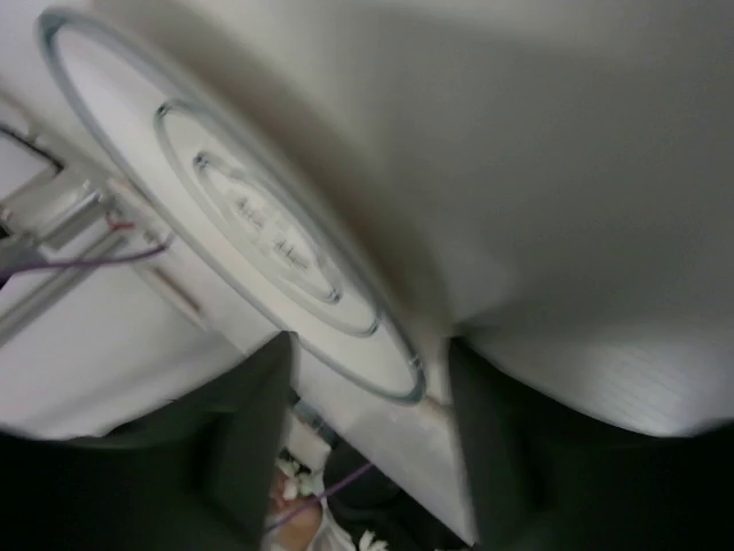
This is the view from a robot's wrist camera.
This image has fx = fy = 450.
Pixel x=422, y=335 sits 16 centimeters from the camera.
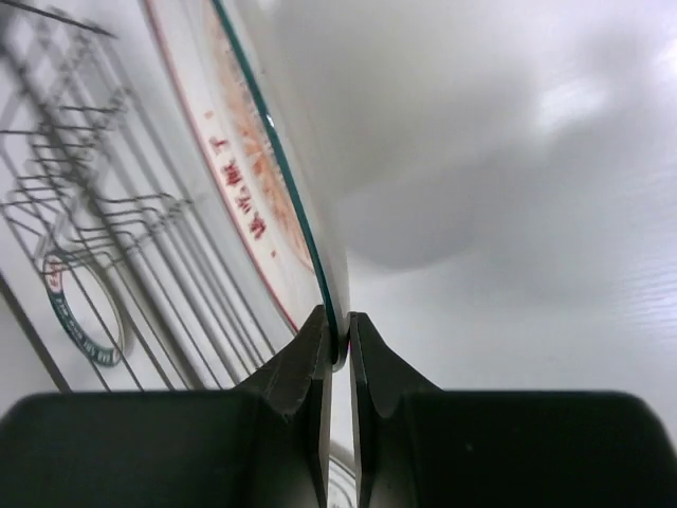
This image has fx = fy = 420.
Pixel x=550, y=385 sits 27 centimeters from the camera.
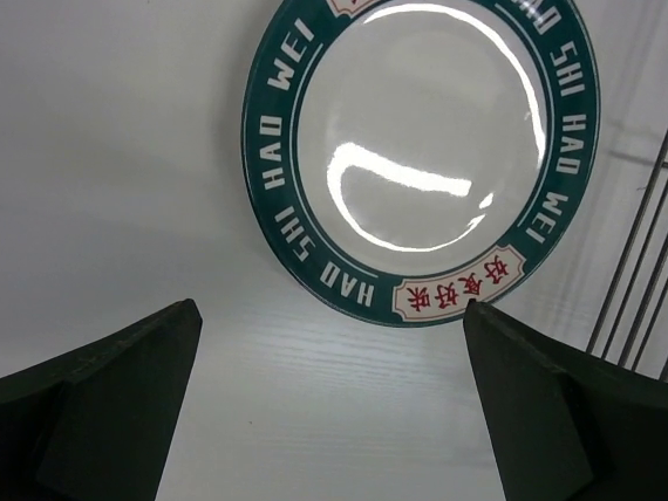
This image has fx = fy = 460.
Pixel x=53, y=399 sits 8 centimeters from the camera.
